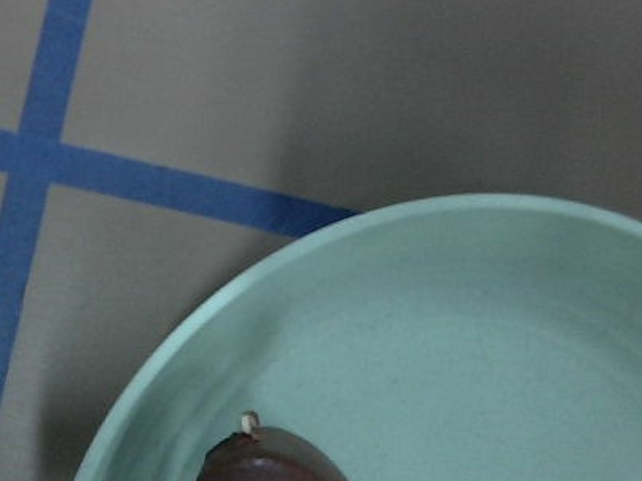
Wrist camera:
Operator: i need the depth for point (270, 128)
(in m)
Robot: about 0.182 metres
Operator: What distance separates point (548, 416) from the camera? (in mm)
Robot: about 192 millimetres
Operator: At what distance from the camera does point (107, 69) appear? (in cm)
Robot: about 17.5 centimetres
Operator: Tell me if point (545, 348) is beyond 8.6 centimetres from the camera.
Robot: yes
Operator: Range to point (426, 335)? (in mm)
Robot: about 184 millimetres
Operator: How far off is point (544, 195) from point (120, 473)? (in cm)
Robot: about 12.6 centimetres
